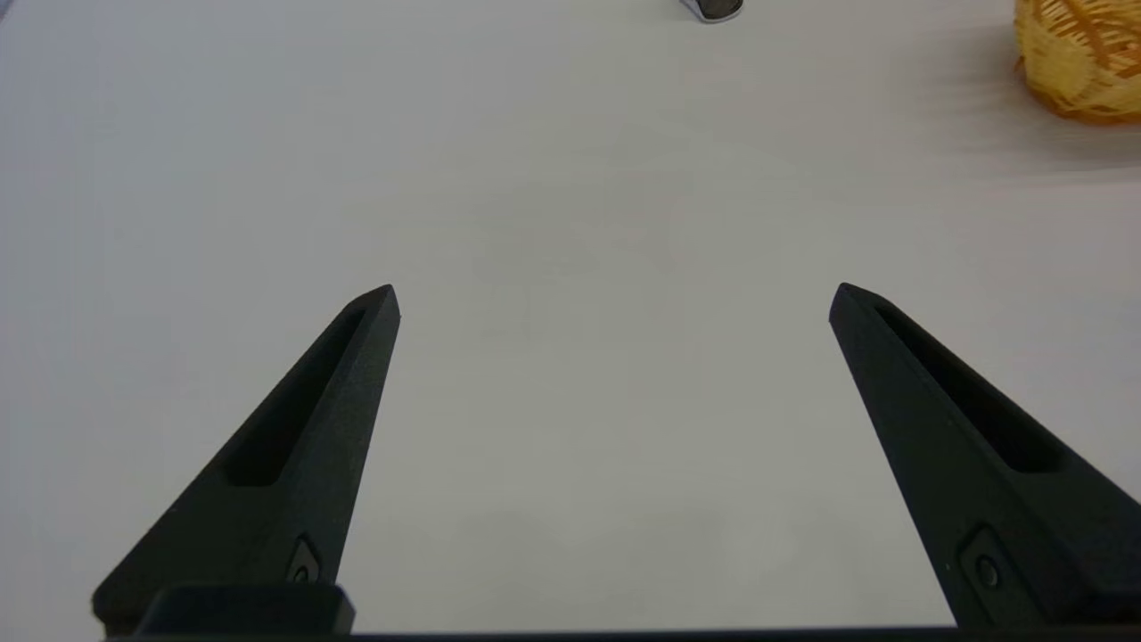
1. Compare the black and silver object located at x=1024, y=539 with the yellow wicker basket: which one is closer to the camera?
Going with the black and silver object.
